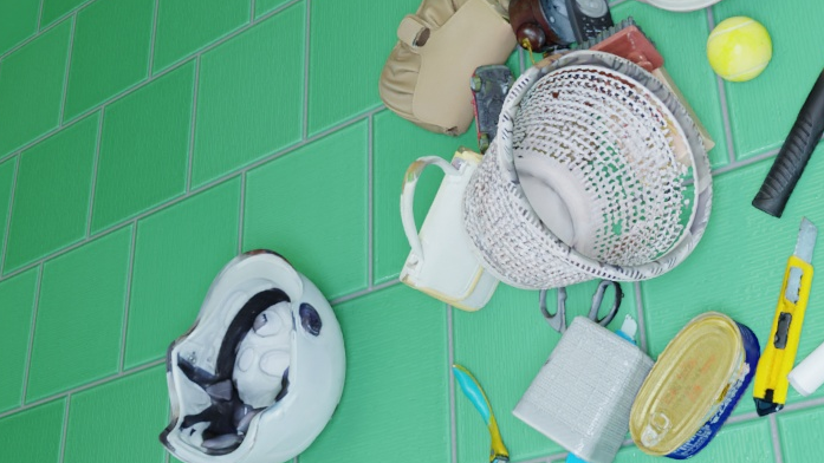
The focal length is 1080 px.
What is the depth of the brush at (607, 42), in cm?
115.7
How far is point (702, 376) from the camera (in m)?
0.990
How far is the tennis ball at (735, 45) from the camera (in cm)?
109.3
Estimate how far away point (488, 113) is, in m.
1.236
